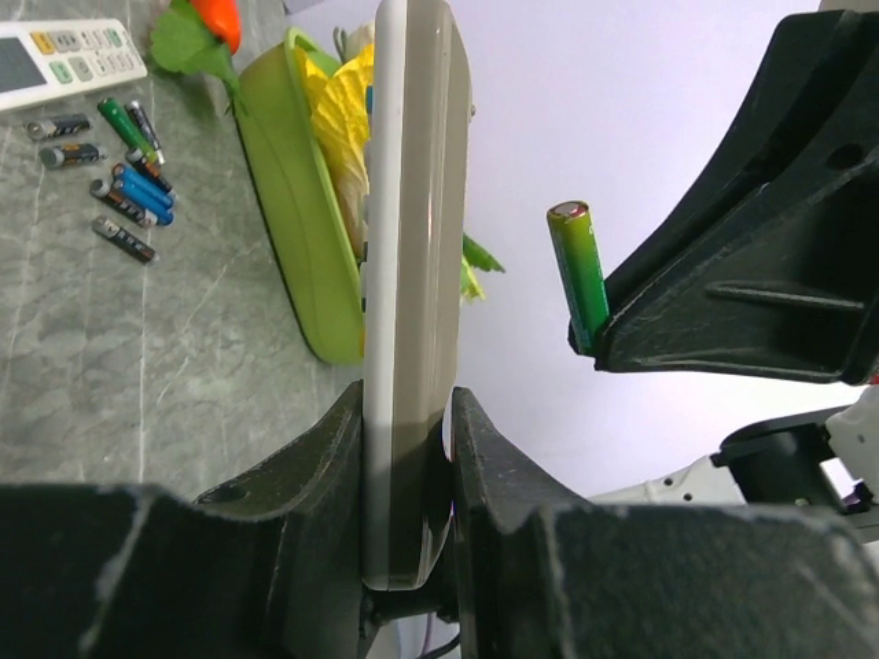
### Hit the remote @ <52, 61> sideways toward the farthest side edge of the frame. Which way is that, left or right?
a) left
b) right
b

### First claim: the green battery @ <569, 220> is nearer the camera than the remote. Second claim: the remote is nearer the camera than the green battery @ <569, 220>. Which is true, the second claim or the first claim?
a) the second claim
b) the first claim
b

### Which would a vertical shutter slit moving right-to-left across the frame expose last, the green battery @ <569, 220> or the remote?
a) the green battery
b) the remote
b

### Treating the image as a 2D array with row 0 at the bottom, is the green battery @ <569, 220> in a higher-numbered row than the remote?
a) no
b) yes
a

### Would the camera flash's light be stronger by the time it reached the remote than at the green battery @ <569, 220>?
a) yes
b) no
b

